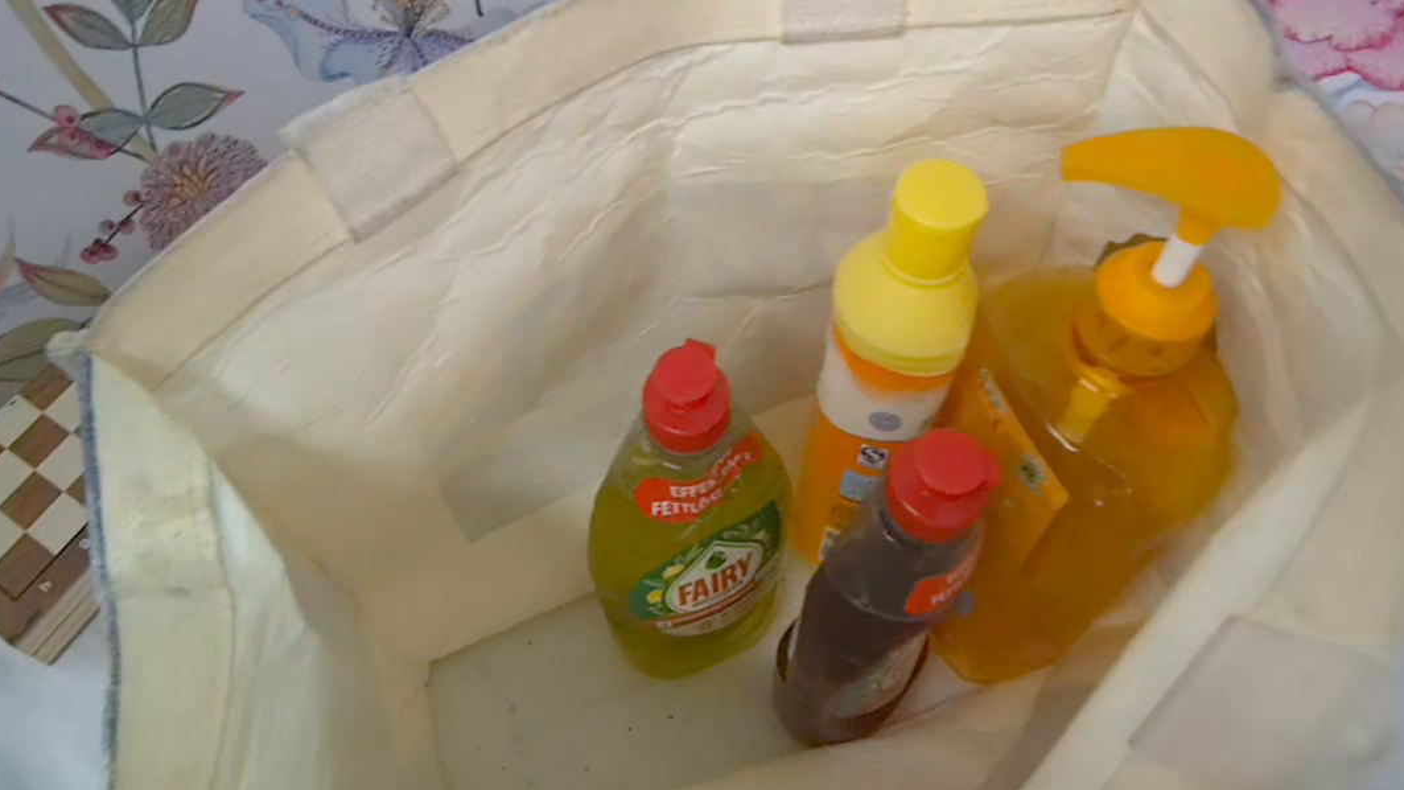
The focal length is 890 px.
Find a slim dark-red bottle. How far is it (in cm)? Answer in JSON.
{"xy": [878, 596], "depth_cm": 29.2}
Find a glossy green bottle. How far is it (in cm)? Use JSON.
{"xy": [687, 543], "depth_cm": 33.0}
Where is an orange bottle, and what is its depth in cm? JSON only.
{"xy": [898, 352], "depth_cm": 28.9}
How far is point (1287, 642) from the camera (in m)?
0.189
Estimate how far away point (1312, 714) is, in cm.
17.8
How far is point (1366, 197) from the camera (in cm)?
20.6
